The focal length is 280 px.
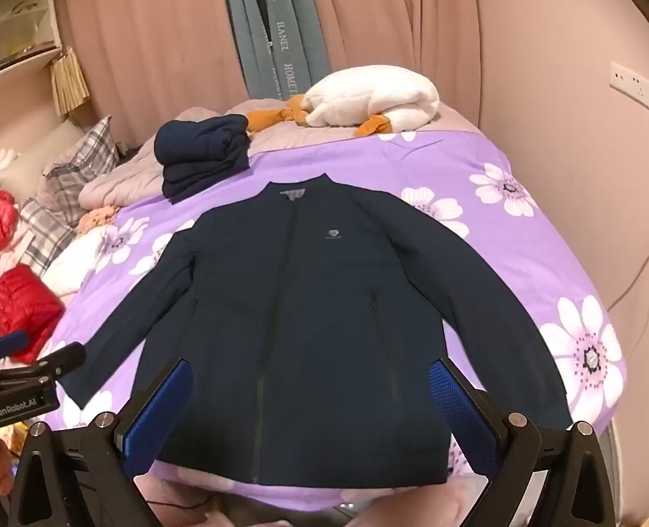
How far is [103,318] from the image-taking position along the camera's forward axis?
1.498ft

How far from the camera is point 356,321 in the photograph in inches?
15.11

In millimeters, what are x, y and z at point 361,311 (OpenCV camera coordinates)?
(53, 68, 396)

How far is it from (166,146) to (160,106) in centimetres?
74.9

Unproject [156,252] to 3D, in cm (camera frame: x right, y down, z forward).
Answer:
(-40.0, -3.1, 59.0)

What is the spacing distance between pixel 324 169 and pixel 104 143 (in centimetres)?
110.3

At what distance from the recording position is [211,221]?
607 mm

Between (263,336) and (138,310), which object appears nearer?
(263,336)

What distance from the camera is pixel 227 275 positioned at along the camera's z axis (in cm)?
48.9

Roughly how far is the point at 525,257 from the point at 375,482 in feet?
1.44

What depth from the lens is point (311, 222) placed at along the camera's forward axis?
56.4cm

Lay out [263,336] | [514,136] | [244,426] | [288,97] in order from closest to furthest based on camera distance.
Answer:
1. [244,426]
2. [263,336]
3. [514,136]
4. [288,97]

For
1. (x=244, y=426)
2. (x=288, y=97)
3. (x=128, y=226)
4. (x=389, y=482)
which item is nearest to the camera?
(x=389, y=482)

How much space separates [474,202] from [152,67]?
1.52 metres

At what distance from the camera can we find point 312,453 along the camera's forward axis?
0.27m

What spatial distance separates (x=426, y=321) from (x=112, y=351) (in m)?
0.53

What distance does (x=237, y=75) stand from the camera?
1.09 meters

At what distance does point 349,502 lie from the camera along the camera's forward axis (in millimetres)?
244

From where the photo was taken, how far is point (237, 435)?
28.6 centimetres

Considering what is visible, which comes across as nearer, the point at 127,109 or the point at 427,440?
the point at 427,440

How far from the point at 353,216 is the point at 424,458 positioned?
1.438 feet

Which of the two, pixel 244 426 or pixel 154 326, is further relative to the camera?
pixel 154 326

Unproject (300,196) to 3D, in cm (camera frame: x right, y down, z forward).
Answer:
(-5.3, -15.4, 63.4)
